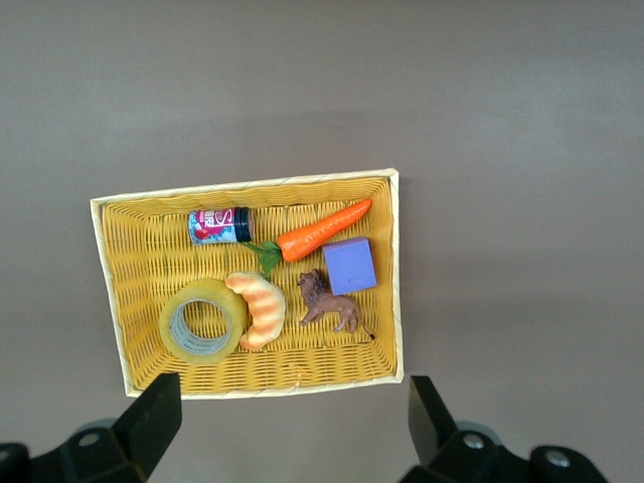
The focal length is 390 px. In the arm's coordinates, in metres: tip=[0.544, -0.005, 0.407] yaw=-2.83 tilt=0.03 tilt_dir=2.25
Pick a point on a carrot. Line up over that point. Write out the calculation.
Carrot: pixel (300, 242)
Spot straight below the gripper: (310, 247)
Error right in the picture ≈ -0.014 m
Error up in the picture ≈ 0.007 m
Picture right, in the arm's axes = (cos(yaw), sin(yaw)) = (cos(-2.83), sin(-2.83)) = (-0.952, -0.307)
Picture up, in the arm's axes = (-sin(yaw), cos(yaw)) = (0.307, -0.952)
Move = error right × picture right + error up × picture up = -0.014 × (-0.952, -0.307) + 0.007 × (0.307, -0.952) = (0.015, -0.002) m
Goal = tip + move = (0.544, -0.005) + (0.015, -0.002) = (0.559, -0.007) m
Length of the move = √(0.015² + (-0.002)²) = 0.015 m
Lined up before moving (within 0.02 m)? 0.015 < 0.02, so yes
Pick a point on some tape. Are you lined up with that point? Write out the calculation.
Tape: pixel (195, 349)
Spot straight below the gripper: (310, 247)
Error right in the picture ≈ -0.163 m
Error up in the picture ≈ -0.143 m
Picture right, in the arm's axes = (cos(yaw), sin(yaw)) = (cos(-2.83), sin(-2.83)) = (-0.952, -0.307)
Picture up, in the arm's axes = (-sin(yaw), cos(yaw)) = (0.307, -0.952)
Move = error right × picture right + error up × picture up = -0.163 × (-0.952, -0.307) + (-0.143) × (0.307, -0.952) = (0.111, 0.186) m
Goal = tip + move = (0.544, -0.005) + (0.111, 0.186) = (0.655, 0.181) m
Length of the move = √(0.111² + 0.186²) = 0.217 m
Lined up (within 0.02 m)? 0.217 ≥ 0.02, so no
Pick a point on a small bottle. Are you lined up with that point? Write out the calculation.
Small bottle: pixel (228, 225)
Spot straight below the gripper: (310, 247)
Error right in the picture ≈ -0.105 m
Error up in the picture ≈ 0.032 m
Picture right, in the arm's axes = (cos(yaw), sin(yaw)) = (cos(-2.83), sin(-2.83)) = (-0.952, -0.307)
Picture up, in the arm's axes = (-sin(yaw), cos(yaw)) = (0.307, -0.952)
Move = error right × picture right + error up × picture up = -0.105 × (-0.952, -0.307) + 0.032 × (0.307, -0.952) = (0.110, 0.002) m
Goal = tip + move = (0.544, -0.005) + (0.110, 0.002) = (0.654, -0.003) m
Length of the move = √(0.110² + 0.002²) = 0.110 m
Lined up (within 0.02 m)? 0.110 ≥ 0.02, so no
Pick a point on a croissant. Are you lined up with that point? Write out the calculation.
Croissant: pixel (267, 302)
Spot straight below the gripper: (310, 247)
Error right in the picture ≈ -0.060 m
Error up in the picture ≈ -0.076 m
Picture right, in the arm's axes = (cos(yaw), sin(yaw)) = (cos(-2.83), sin(-2.83)) = (-0.952, -0.307)
Picture up, in the arm's axes = (-sin(yaw), cos(yaw)) = (0.307, -0.952)
Move = error right × picture right + error up × picture up = -0.060 × (-0.952, -0.307) + (-0.076) × (0.307, -0.952) = (0.034, 0.091) m
Goal = tip + move = (0.544, -0.005) + (0.034, 0.091) = (0.578, 0.086) m
Length of the move = √(0.034² + 0.091²) = 0.097 m
Lined up (within 0.02 m)? 0.097 ≥ 0.02, so no
